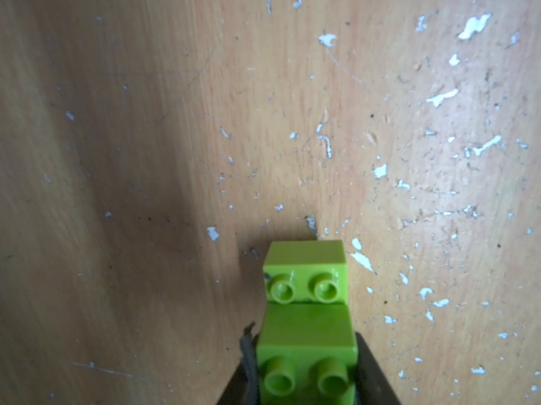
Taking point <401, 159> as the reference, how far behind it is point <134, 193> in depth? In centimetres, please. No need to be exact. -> 3cm
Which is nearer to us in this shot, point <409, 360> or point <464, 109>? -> Point <464, 109>
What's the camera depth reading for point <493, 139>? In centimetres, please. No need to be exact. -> 9cm
